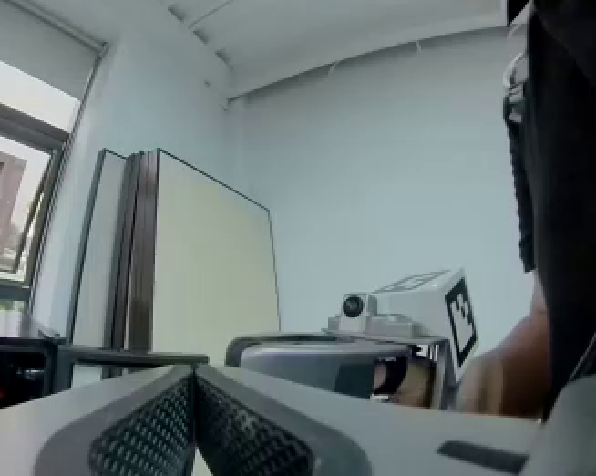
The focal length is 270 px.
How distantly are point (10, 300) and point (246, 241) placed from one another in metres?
1.26

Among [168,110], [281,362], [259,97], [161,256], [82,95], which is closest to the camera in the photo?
[281,362]

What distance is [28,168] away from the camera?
3.064 ft

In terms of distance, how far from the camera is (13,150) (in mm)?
848

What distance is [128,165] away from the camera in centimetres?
105.8

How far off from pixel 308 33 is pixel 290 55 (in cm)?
21.4

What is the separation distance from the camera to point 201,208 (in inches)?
44.39

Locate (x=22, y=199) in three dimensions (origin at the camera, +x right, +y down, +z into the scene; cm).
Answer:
(-139.1, -21.7, 93.8)

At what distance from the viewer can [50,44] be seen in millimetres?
864

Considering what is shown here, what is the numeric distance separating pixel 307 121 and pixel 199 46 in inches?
35.92

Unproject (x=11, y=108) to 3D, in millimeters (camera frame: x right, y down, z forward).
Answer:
(-1303, -672, 765)

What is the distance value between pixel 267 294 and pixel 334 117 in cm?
112.5

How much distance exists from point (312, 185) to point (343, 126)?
400 millimetres

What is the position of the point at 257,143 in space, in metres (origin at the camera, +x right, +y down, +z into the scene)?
(-0.250, -0.655, 1.851)

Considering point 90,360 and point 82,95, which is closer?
point 90,360

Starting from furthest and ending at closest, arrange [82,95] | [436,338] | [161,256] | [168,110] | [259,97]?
[259,97], [168,110], [82,95], [161,256], [436,338]

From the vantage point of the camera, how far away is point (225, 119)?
190.6cm

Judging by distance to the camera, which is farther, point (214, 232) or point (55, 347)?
point (214, 232)

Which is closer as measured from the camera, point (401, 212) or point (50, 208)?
point (50, 208)

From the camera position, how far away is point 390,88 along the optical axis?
1.59 m

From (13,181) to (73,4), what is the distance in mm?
1050

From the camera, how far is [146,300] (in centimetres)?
79.3

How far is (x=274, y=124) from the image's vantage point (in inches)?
72.39
